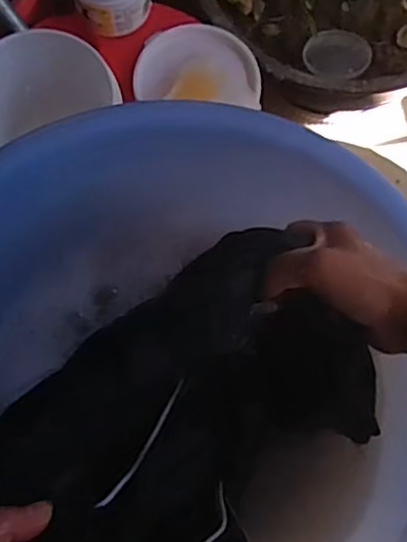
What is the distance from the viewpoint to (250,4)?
73.0cm

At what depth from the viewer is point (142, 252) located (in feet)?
1.87

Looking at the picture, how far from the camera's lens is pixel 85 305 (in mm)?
559

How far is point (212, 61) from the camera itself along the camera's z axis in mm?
654

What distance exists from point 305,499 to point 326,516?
0.070 feet

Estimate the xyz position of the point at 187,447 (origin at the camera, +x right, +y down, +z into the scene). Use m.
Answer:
(-0.010, 0.116, 0.436)

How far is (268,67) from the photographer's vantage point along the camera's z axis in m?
0.69

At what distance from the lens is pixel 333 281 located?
383 millimetres

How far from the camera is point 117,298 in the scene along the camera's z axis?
1.853ft

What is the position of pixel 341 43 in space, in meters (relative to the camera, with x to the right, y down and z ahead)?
(0.149, -0.245, 0.718)

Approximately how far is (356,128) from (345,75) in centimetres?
21.4

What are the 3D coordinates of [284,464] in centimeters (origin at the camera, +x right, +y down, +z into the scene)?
(6.4, 15.1, 51.3)

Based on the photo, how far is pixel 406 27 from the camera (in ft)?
2.42

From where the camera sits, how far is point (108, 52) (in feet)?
2.24

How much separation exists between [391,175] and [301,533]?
0.53m
